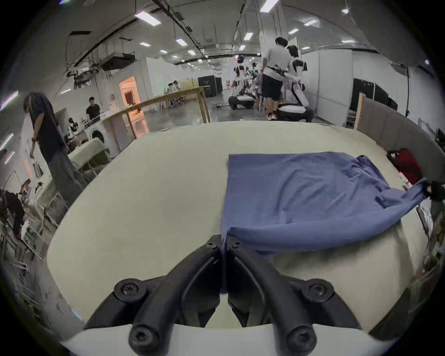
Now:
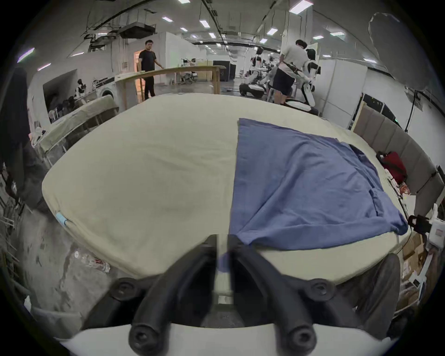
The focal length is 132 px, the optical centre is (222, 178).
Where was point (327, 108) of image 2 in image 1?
[320, 104]
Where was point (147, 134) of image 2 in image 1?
[126, 213]
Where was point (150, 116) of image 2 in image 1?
[130, 176]
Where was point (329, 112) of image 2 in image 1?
[324, 108]
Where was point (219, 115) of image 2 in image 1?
[205, 165]
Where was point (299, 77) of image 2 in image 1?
[287, 78]
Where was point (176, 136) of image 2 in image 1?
[156, 219]
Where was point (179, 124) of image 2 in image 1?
[159, 194]
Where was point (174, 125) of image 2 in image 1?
[154, 195]
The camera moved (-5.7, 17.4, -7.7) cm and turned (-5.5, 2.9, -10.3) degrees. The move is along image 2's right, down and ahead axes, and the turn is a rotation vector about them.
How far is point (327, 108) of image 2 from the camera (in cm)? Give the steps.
Same point in image 1: (320, 104)
Lens distortion: too large to triangulate
Estimated depth ≈ 227.3 cm
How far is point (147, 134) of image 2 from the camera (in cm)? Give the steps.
Same point in image 1: (126, 213)
Lens distortion: too large to triangulate
Estimated depth ≈ 38.9 cm
